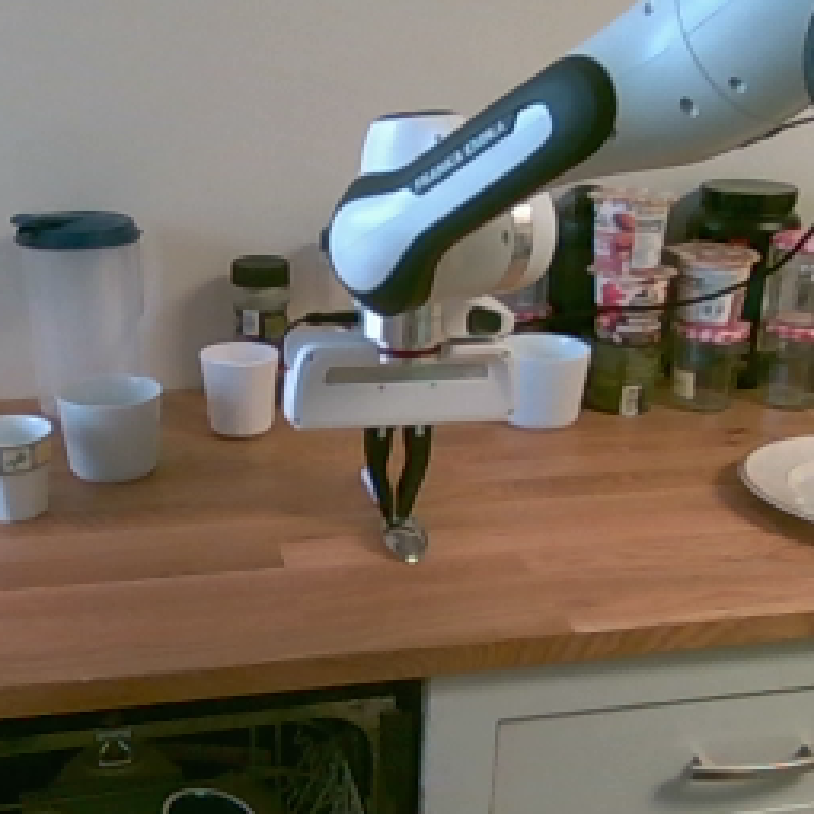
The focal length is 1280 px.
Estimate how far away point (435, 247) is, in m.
0.850
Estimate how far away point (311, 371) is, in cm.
104.8
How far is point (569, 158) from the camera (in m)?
0.766
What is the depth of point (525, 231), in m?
0.922
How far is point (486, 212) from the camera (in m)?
0.815
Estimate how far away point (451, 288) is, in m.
0.910
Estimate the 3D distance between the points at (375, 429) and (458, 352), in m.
0.096
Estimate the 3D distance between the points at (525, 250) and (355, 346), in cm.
17.5
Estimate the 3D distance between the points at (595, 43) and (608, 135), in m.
0.057
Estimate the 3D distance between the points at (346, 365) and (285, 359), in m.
0.050
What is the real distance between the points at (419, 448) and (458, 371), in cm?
7.4
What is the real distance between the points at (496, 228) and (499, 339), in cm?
16.4
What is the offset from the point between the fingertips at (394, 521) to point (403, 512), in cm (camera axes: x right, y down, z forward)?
0.8, -0.8, -1.3
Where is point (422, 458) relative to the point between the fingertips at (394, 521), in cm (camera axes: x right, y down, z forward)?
2.3, -5.5, -3.3
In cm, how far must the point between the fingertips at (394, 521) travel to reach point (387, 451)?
7.3
